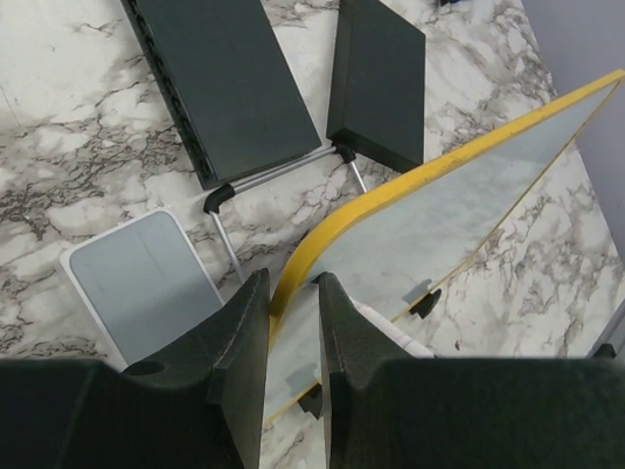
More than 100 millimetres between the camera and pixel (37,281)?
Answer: Yes.
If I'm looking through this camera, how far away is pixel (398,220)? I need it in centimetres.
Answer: 17.0 centimetres.
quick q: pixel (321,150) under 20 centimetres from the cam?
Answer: No.
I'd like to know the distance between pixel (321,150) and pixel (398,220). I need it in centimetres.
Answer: 23.2 centimetres.
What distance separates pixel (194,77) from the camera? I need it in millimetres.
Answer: 307 millimetres.
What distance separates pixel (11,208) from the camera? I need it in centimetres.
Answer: 24.9 centimetres.
